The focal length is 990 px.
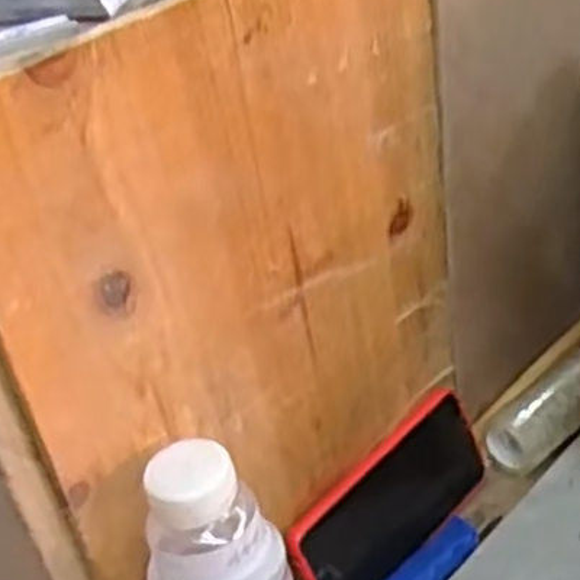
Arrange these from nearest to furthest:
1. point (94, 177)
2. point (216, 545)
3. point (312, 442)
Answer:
point (94, 177)
point (216, 545)
point (312, 442)

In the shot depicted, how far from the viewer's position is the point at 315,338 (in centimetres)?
54.7

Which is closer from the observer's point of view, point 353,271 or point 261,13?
point 261,13

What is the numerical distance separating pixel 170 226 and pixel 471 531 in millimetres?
306

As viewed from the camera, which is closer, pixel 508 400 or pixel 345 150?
pixel 345 150

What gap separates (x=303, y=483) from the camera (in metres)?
0.582

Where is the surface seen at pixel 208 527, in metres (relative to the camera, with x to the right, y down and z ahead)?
(-0.037, 0.108, 0.454)

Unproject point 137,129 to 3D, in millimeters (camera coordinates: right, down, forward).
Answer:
(-62, -65, 420)

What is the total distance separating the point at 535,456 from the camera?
2.177 ft

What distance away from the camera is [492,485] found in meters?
0.680

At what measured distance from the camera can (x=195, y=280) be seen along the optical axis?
0.469 meters

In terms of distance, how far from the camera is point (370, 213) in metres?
0.549

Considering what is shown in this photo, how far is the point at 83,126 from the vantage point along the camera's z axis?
402 mm

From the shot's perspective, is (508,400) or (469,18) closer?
(469,18)

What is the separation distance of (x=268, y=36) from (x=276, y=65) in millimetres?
14

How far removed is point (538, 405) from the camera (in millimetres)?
671

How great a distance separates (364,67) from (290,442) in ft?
0.682

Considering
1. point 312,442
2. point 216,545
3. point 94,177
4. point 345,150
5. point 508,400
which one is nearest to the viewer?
point 94,177

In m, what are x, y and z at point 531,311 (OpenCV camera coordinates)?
(0.179, 0.015, 0.726)

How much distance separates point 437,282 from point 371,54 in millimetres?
169

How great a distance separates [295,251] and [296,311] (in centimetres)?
3.5

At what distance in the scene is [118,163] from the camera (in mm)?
417

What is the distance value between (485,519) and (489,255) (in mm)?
176
